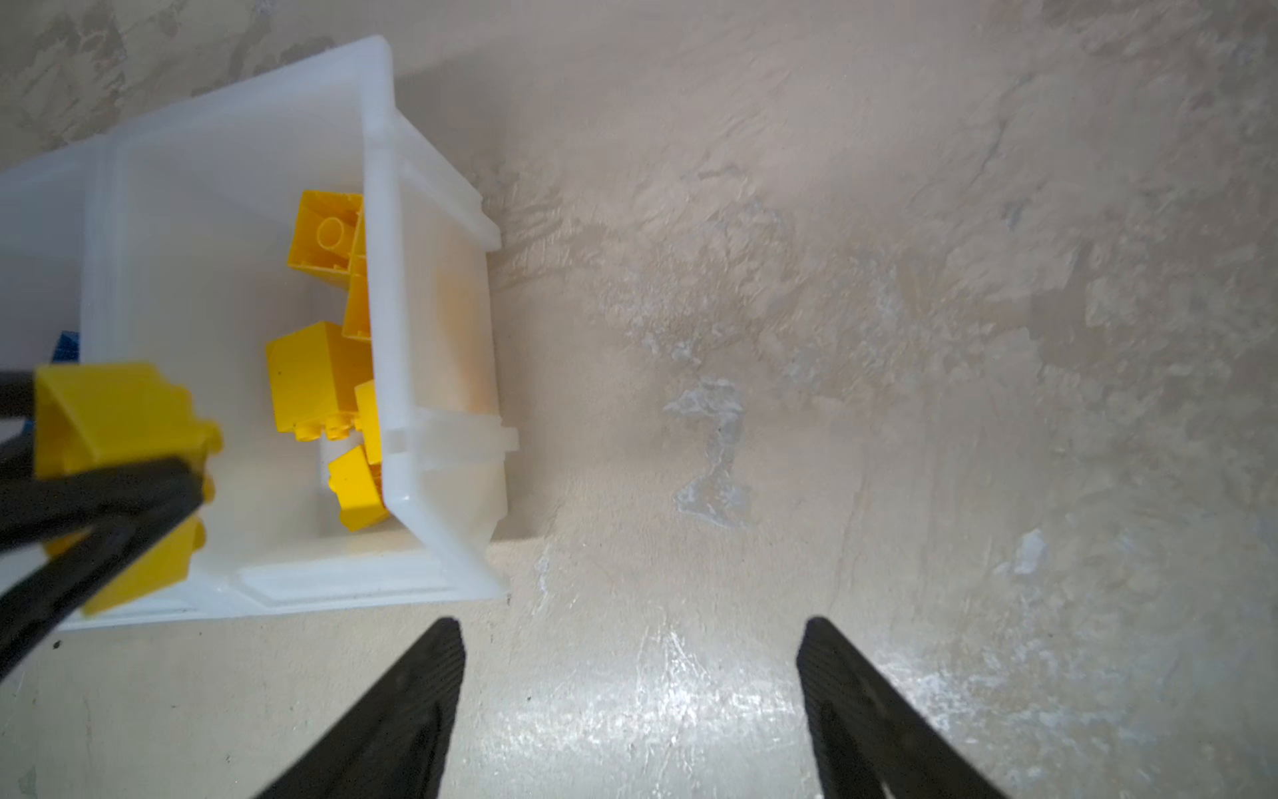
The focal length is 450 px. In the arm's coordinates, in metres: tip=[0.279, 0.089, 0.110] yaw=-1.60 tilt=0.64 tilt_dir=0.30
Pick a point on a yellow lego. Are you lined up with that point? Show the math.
Yellow lego: at (317, 364)
Spot straight below the gripper: (682, 554)
Offset right in the picture ~ -0.149 m
Offset up in the picture ~ 0.076 m
Picture right, in the arm's axes = (cos(yaw), sin(yaw)) = (cos(-1.60), sin(-1.60)) = (-0.029, -1.000)
Picture up, in the arm's axes = (-sin(yaw), cos(yaw)) = (1.000, -0.029)
Move = offset right * picture right + offset up * picture up = -0.149 * (-0.029, -1.000) + 0.076 * (1.000, -0.029) = (0.080, 0.147) m
Goal = tip + move = (0.279, 0.089) + (0.080, 0.147) = (0.359, 0.236) m
Distance to move = sqrt(0.080**2 + 0.147**2) = 0.167 m
Lined up (within 0.02 m)? 0.167 >= 0.02, so no
